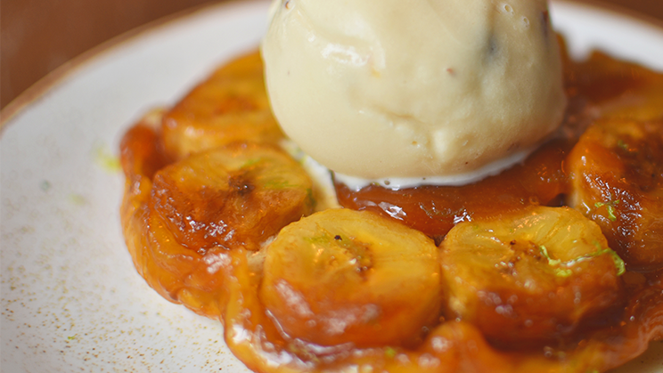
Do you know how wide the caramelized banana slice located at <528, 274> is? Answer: 3.1 cm.
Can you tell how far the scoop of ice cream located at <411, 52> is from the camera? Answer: 15.3 cm.
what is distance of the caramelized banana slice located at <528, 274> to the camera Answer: 14.3 cm.
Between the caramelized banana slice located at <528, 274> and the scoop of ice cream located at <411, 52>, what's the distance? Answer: 4.6 cm.
